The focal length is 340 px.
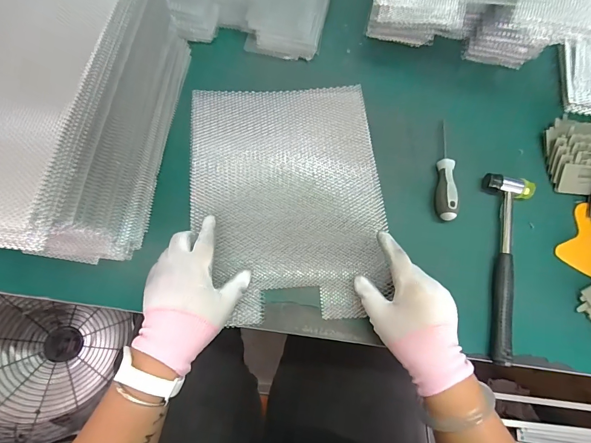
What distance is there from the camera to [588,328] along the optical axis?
0.427 metres

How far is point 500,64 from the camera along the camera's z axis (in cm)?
53.8

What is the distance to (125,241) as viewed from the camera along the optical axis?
0.406 meters

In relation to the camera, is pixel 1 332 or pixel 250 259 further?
pixel 1 332

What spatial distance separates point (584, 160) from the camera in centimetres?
46.9

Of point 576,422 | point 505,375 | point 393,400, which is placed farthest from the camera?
point 505,375

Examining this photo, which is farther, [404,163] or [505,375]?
[505,375]

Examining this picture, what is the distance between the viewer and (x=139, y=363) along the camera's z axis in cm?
32.2

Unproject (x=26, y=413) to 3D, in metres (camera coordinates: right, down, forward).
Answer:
(-0.588, 0.419, 0.731)

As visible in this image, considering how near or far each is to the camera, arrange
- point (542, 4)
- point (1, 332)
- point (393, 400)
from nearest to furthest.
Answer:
point (542, 4) < point (393, 400) < point (1, 332)

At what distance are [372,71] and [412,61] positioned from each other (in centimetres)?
6.8

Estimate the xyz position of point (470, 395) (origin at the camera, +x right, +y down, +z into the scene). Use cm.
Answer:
(17.5, 17.4, 34.4)

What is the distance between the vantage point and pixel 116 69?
34.7 centimetres

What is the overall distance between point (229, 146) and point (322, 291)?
230 millimetres

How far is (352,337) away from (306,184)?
20.4cm

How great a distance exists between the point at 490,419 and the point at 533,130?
40.8cm

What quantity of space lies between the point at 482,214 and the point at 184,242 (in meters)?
0.387

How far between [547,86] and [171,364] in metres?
0.654

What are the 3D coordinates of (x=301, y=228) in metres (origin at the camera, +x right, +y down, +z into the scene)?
(0.007, 0.009, 0.447)

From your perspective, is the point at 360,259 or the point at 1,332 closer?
the point at 360,259

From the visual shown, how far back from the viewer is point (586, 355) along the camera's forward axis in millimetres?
421

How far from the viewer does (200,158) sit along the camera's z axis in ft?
1.488

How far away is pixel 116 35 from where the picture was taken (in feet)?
1.138
